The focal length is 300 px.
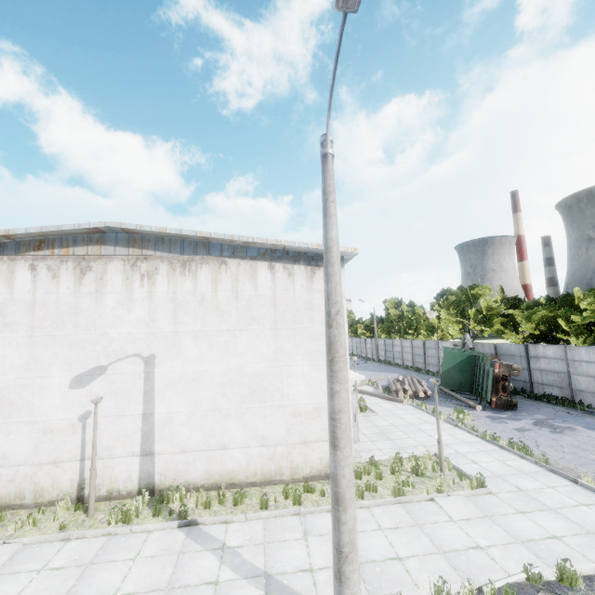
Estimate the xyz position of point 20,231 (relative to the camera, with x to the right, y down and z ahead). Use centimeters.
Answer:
(-888, -213, 955)

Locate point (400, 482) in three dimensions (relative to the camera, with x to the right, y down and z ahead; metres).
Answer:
(3.45, 6.23, 10.00)

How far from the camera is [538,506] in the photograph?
847cm

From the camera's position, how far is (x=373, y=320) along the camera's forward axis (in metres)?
52.7

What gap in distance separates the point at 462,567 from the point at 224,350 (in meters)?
8.32

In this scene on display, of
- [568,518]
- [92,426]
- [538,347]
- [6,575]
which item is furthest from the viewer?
[538,347]

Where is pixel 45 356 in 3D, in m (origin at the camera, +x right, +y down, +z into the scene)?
(-8.27, 1.93, 9.74)

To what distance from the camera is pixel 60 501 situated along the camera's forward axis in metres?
8.95

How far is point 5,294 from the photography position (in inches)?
387

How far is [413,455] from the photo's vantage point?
11.7m

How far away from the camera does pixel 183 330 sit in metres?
10.4

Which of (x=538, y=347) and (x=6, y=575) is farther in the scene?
(x=538, y=347)

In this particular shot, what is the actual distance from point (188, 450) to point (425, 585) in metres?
7.39

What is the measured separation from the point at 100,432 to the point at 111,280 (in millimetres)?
5029

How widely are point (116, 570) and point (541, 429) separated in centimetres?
1792

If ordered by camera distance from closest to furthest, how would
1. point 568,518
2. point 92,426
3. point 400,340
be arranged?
1. point 568,518
2. point 92,426
3. point 400,340

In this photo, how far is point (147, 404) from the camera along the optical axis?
32.6 ft

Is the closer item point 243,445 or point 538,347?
point 243,445

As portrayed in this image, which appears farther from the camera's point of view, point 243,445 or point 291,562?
point 243,445

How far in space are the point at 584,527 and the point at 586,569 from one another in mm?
1970

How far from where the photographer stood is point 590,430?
14.3 m

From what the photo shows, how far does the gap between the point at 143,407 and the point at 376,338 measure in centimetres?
4237

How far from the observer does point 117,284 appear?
1029cm
